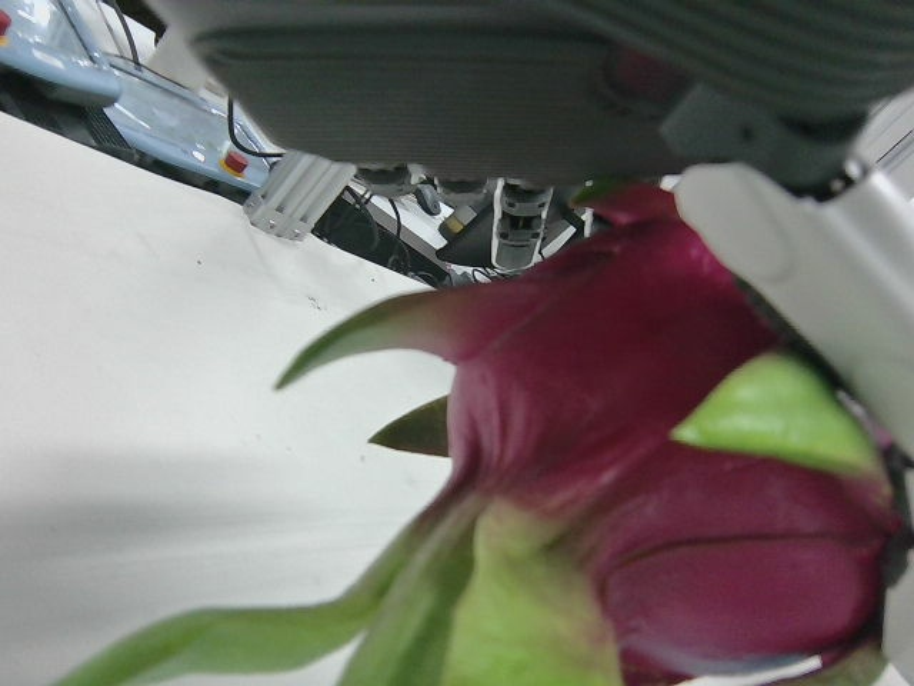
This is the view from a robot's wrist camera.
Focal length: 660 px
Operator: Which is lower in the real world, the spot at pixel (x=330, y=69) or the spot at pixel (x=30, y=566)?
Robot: spot at pixel (x=30, y=566)
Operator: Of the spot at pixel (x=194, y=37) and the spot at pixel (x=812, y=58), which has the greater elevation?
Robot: spot at pixel (x=812, y=58)
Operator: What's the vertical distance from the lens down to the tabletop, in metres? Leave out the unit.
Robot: 0.272
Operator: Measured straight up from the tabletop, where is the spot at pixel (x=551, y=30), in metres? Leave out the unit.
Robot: 0.279
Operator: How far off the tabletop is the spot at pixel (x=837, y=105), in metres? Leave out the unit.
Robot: 0.292
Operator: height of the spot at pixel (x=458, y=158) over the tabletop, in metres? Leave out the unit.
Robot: 0.260
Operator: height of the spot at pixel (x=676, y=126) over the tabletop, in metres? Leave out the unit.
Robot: 0.281
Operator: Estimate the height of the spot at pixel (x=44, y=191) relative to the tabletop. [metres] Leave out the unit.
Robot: 0.000
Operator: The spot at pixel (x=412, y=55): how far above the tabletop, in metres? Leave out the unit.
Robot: 0.266
